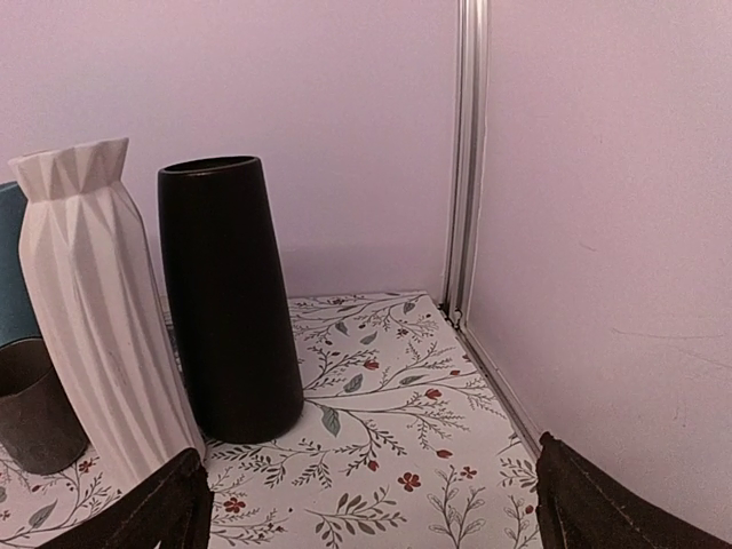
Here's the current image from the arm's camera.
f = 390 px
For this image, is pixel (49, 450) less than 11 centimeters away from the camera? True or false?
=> False.
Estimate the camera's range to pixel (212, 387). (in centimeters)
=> Around 26.0 centimeters.
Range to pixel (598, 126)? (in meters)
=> Around 0.250 meters.
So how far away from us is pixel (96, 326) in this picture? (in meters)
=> Around 0.165 meters.
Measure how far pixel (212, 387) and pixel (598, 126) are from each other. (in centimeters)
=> Around 35.1 centimeters.
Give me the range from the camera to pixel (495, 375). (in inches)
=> Around 16.2 inches.
